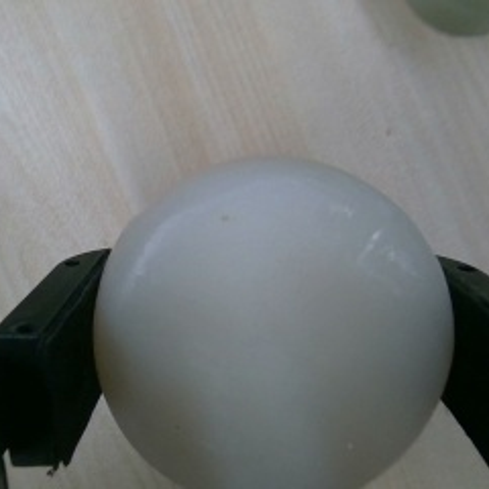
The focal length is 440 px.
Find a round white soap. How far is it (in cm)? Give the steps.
Pixel: (274, 312)
Opposite edges: (96, 323), (451, 323)
Apparent span = 451 - 96 = 355 px
Real span ~ 6.2 cm
Distance = focal length * real span / apparent span = 440 * 6.2 / 355 = 7.7 cm
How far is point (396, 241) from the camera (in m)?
0.07
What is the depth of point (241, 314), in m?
0.07
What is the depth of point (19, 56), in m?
0.14
